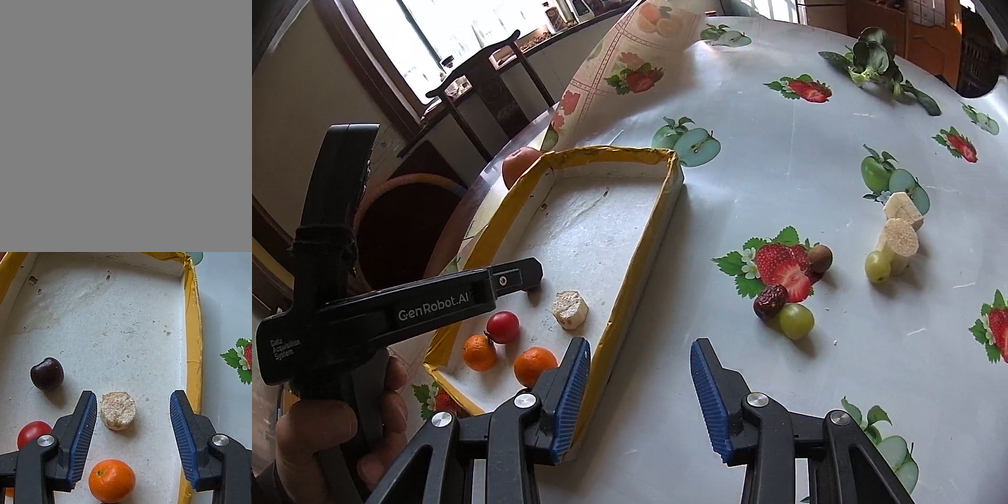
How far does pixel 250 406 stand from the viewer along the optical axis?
0.745ft

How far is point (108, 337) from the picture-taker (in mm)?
220

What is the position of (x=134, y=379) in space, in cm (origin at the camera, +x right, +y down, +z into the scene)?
(0.7, 0.1, 21.2)

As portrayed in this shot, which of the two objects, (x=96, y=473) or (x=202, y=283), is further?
(x=202, y=283)

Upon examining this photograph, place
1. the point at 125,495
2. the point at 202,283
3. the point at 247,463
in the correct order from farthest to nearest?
the point at 202,283
the point at 125,495
the point at 247,463

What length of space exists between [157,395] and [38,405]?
0.108 metres

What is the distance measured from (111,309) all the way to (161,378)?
0.286 feet

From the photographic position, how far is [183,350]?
8.80 inches

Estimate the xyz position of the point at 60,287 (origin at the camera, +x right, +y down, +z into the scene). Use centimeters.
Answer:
(-7.2, -9.5, 22.4)

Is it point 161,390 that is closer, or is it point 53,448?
point 53,448

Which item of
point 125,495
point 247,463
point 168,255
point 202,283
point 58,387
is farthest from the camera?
point 202,283

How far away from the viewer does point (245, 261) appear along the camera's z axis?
0.914 ft

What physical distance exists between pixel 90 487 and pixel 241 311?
0.264 meters

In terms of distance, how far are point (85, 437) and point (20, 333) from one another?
0.507ft

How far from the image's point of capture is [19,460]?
2.82 inches

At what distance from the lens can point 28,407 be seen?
188 millimetres

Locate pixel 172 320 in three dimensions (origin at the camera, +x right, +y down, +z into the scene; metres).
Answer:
(0.050, -0.061, 0.236)

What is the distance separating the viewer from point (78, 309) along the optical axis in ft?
0.733

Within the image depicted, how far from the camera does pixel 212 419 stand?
21.6cm

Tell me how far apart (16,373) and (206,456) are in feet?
0.583

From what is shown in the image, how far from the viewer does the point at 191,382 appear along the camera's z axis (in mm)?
193

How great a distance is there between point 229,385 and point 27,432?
20.1cm

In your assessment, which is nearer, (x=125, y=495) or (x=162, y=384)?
(x=125, y=495)
